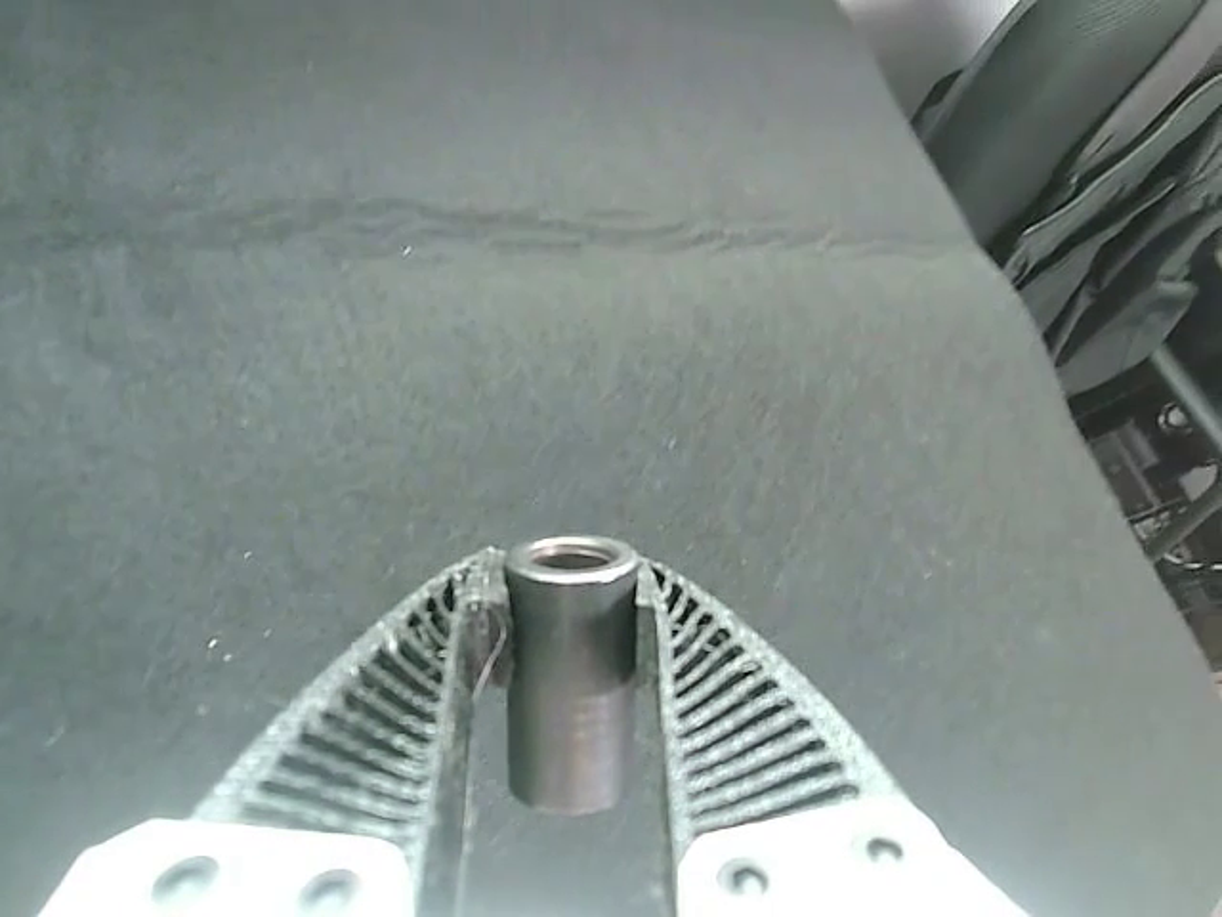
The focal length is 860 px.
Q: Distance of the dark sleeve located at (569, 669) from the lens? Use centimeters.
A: 12.5 cm or so.
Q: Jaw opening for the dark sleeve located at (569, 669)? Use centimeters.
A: Best guess: 1.8 cm.
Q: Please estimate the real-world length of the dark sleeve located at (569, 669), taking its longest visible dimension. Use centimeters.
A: Looks like 4.2 cm.
